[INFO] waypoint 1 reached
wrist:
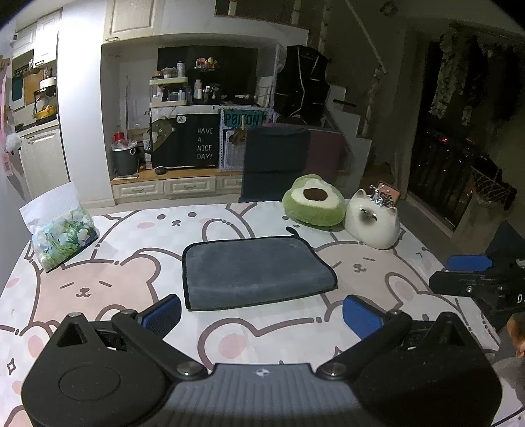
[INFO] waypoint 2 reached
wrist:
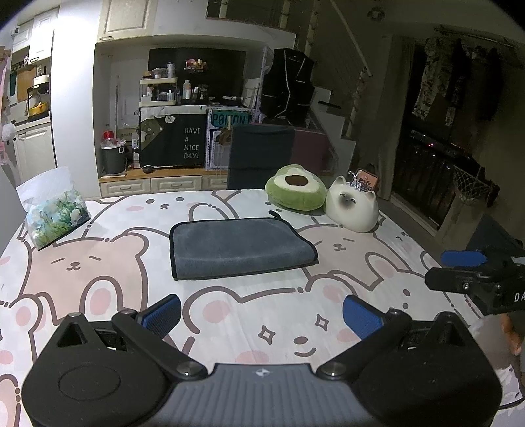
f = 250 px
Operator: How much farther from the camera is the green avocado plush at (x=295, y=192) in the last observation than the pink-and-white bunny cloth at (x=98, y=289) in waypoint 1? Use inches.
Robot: 9.6 in.
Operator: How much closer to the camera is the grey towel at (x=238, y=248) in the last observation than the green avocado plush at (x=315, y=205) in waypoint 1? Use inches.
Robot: 4.2 in.
